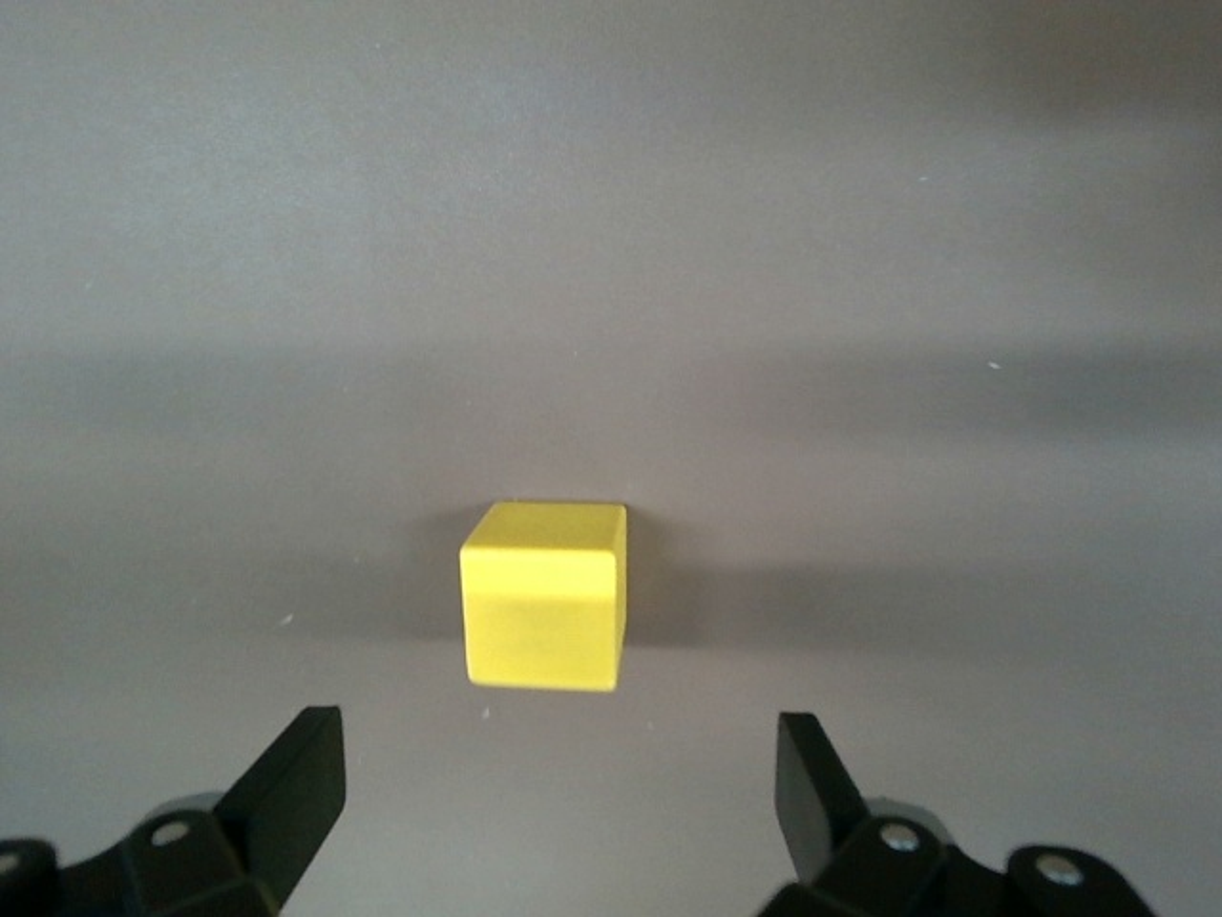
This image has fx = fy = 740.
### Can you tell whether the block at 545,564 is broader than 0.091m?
no

